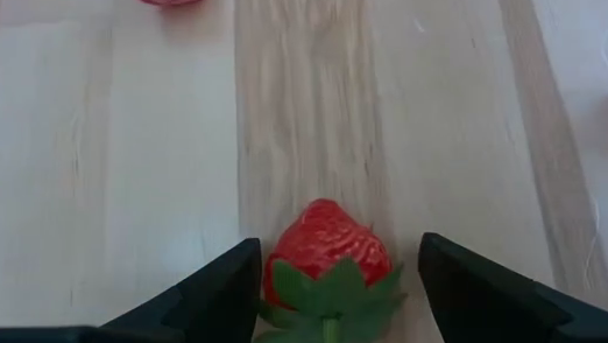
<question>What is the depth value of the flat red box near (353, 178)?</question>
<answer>Flat red box not found</answer>
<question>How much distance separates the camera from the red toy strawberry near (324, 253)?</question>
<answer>About 9.1 cm</answer>
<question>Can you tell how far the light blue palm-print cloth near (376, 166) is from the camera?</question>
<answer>Not visible</answer>
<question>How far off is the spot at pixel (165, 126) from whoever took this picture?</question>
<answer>About 13.0 cm</answer>
